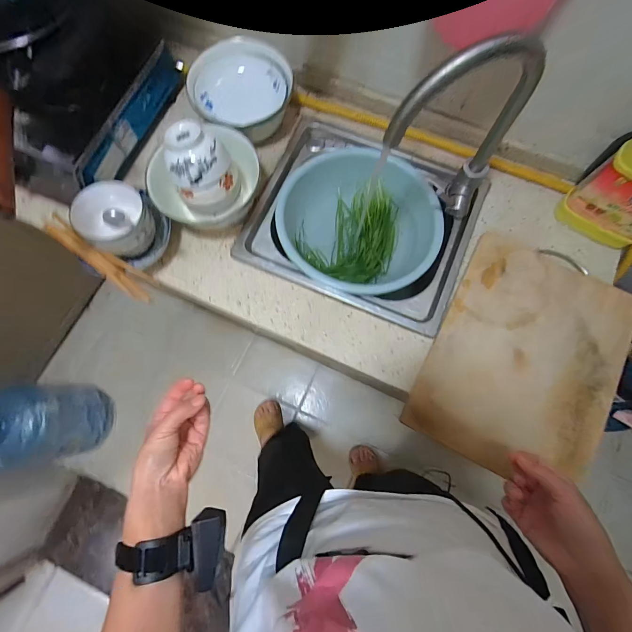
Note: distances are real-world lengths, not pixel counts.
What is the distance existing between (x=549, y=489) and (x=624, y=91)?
2.127ft

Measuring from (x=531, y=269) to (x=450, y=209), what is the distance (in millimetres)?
186

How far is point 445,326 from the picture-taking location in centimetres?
61.1

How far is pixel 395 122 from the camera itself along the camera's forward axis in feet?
1.386

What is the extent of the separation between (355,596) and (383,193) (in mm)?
712

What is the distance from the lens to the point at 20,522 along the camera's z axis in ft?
3.945

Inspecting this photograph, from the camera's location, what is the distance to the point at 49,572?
4.069 feet

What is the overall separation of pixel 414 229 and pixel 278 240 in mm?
300

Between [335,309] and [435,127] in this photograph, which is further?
[435,127]

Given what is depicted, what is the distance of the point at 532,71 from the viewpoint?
0.428m

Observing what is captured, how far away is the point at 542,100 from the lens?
68.4 cm

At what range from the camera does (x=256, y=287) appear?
643mm

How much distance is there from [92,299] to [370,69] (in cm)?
141.4

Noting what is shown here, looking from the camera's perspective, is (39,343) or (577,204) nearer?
(577,204)

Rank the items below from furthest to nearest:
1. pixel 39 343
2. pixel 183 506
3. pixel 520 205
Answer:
pixel 39 343
pixel 520 205
pixel 183 506

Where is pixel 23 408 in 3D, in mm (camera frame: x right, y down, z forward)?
(-863, 274, 995)

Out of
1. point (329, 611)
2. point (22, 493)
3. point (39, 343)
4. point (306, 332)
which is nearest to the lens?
point (329, 611)

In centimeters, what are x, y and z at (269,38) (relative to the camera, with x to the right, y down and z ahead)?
(-9.7, -57.8, 70.3)

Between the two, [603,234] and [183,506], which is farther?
[603,234]

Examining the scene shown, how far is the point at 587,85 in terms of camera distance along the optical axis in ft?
1.957

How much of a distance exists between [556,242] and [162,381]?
1.443m

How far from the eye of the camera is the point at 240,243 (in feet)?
2.193

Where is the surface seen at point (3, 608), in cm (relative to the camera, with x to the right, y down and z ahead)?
(-112.1, 105.0, 121.0)
